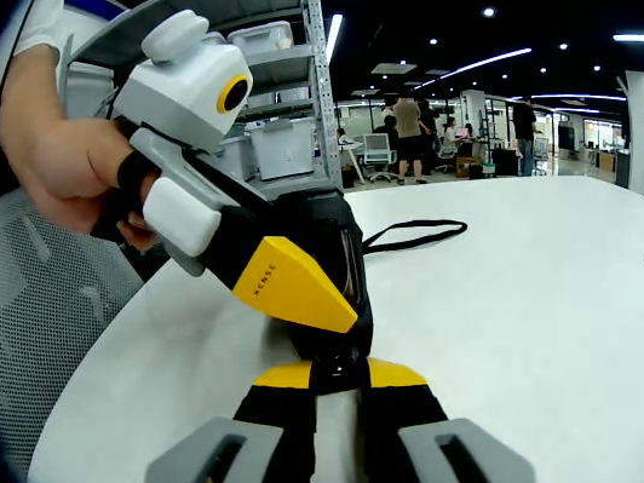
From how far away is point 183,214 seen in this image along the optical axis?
0.287 feet

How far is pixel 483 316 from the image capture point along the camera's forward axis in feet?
0.446

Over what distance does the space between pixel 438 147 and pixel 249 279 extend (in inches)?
184.21

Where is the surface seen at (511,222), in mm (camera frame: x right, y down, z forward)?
(242, -25, 262)

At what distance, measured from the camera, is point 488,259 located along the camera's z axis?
196mm

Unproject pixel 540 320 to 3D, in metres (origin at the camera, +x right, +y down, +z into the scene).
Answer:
(0.139, 0.052, 0.114)

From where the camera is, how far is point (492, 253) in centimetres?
20.5

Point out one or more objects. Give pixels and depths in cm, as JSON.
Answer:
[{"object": "metal shelving rack", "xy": [303, 98], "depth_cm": 195.1}, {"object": "office chair", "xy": [377, 154], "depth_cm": 388.3}]

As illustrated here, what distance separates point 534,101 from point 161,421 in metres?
7.373

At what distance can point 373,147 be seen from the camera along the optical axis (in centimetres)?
389.1

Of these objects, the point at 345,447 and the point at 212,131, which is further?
the point at 212,131

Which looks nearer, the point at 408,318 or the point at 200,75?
the point at 200,75

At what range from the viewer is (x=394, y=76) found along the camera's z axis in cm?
491.8

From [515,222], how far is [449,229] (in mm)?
98

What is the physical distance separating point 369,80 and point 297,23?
311.8 cm

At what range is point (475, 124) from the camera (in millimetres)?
4541

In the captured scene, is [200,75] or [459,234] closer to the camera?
[200,75]

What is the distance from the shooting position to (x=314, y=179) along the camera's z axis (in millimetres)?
977
